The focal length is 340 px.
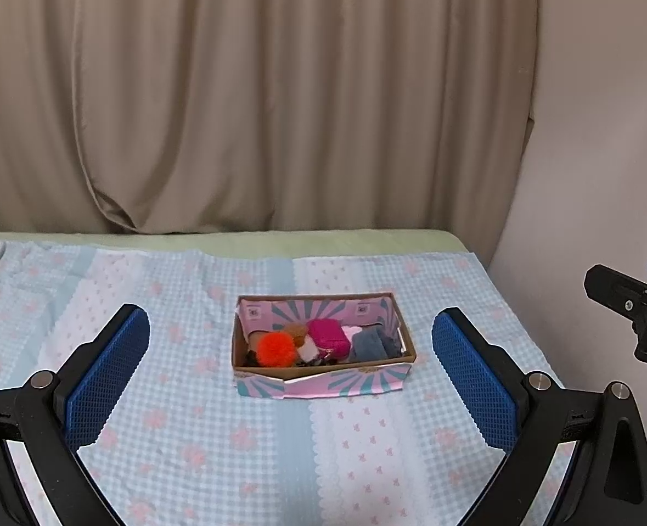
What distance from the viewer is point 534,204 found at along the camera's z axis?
898 millimetres

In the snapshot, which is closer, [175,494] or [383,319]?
[175,494]

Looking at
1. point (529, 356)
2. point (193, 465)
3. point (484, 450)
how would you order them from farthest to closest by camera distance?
point (529, 356)
point (484, 450)
point (193, 465)

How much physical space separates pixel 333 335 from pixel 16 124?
110.2 cm

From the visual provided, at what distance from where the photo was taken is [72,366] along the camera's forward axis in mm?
69

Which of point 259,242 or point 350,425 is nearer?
point 350,425

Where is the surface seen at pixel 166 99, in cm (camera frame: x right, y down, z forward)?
(-39.7, -40.7, 71.7)

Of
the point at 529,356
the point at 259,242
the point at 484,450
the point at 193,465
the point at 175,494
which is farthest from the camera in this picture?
the point at 259,242

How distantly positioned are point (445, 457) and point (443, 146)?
0.902 m

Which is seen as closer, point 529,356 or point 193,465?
point 193,465

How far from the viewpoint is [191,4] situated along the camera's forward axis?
601mm

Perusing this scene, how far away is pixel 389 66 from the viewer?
0.814 m

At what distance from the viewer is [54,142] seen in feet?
2.383

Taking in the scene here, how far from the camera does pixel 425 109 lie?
0.918 metres

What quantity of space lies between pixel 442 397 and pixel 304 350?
290 millimetres

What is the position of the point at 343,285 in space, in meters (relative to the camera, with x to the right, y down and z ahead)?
(0.051, 0.057, 0.855)

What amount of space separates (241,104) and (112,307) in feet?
2.019

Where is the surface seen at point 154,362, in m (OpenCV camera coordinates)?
(-0.336, 0.214, 0.611)

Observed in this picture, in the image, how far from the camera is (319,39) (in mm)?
738

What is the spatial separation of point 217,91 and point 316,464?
86.3 centimetres

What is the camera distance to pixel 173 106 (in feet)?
2.427

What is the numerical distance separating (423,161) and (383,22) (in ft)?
1.497

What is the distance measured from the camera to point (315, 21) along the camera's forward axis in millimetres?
702
